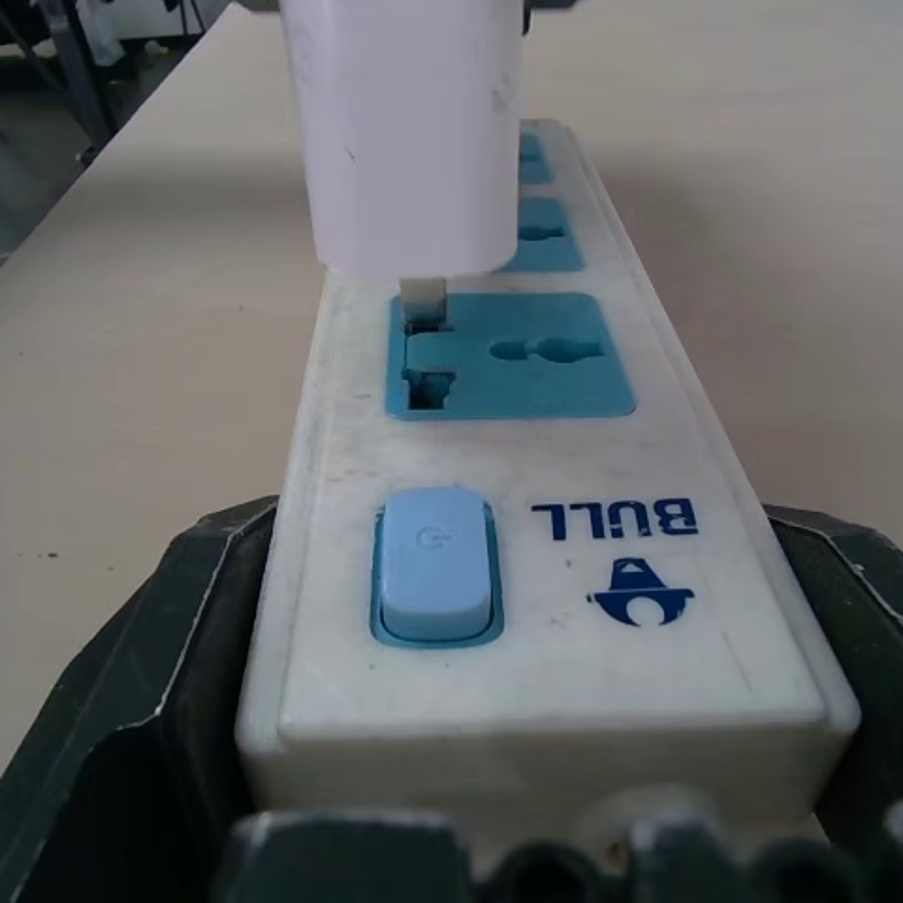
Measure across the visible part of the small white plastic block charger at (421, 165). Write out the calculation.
Real size ~ 2.2 cm
Edge pixels: (305, 165), (518, 165)
Size in pixels = 518 - 305 = 213 px
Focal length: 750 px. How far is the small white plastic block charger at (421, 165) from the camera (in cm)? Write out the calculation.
Distance = focal length * real size / size in pixels = 750 * 2.2 / 213 = 7.7 cm
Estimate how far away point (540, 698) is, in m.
0.063
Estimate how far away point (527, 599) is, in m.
0.070
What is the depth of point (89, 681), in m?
0.062
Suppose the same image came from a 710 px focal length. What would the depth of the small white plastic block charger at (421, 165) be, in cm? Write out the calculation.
Distance = focal length * real size / size in pixels = 710 * 2.2 / 213 = 7.3 cm
